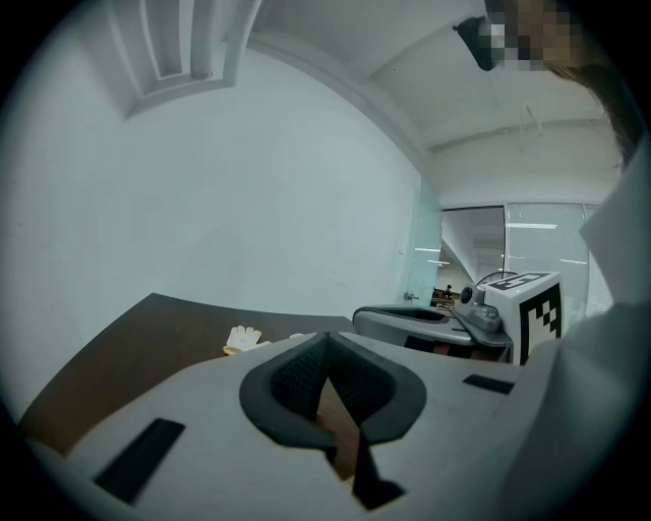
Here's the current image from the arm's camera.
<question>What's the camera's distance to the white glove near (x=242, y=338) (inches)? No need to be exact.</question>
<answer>20</answer>
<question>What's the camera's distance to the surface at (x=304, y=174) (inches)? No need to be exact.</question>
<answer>37</answer>
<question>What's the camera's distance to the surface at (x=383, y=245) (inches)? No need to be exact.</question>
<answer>56</answer>
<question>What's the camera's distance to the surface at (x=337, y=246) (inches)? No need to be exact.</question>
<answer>44</answer>
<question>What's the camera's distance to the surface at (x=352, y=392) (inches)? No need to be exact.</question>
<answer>3</answer>
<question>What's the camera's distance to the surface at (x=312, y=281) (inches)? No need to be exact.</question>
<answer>40</answer>
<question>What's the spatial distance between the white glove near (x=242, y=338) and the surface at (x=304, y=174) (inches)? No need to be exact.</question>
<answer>39</answer>
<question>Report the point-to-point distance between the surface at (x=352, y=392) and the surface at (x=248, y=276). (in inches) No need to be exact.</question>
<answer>34</answer>
